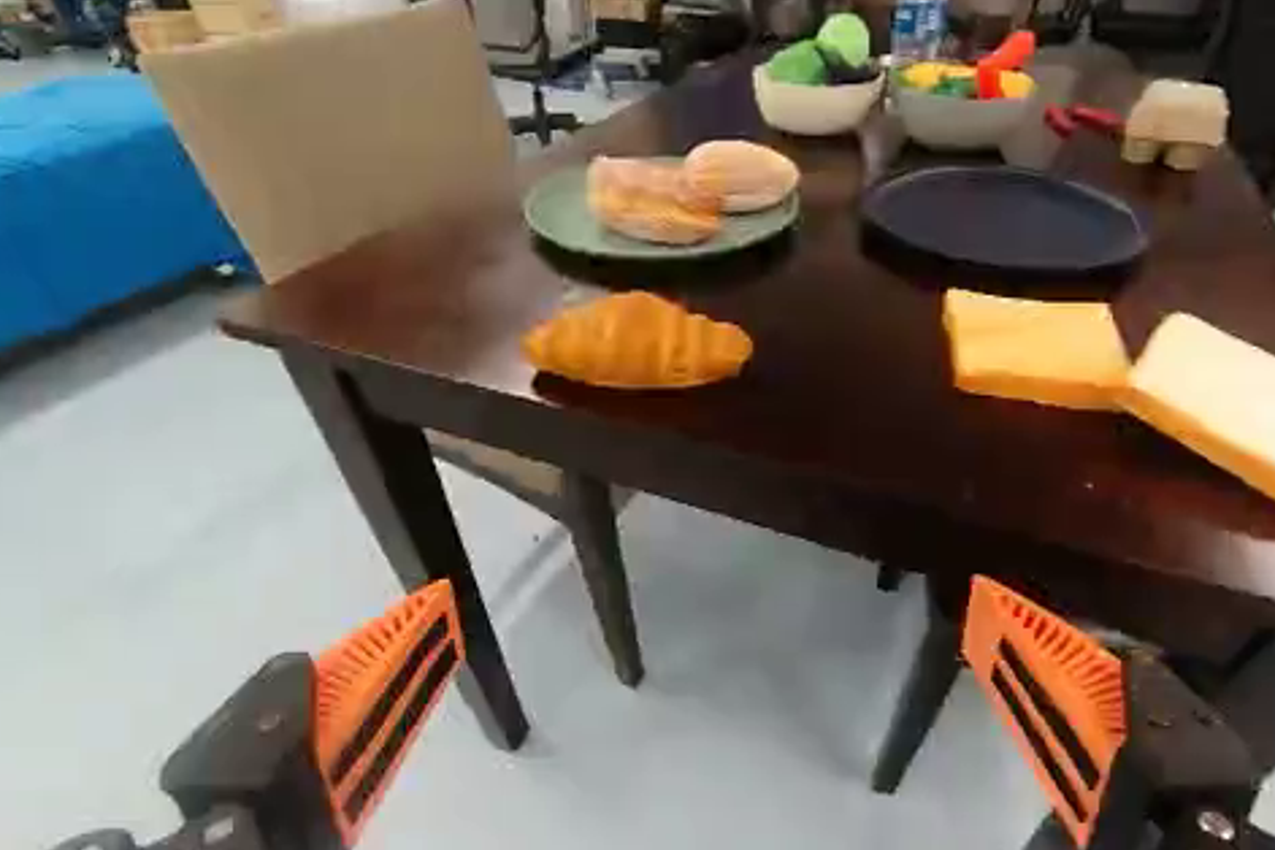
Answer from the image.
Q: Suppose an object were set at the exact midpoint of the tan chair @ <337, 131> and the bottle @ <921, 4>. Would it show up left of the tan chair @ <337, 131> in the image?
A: No
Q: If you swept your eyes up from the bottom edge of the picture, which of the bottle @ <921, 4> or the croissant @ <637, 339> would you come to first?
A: The croissant
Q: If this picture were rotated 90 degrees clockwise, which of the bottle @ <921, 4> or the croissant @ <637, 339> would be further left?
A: The croissant
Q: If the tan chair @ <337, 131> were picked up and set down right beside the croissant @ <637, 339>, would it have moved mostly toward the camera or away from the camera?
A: Toward the camera
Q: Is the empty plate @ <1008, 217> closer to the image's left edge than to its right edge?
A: No
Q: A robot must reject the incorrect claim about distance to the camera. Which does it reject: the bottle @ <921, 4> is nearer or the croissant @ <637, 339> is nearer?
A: The bottle is nearer
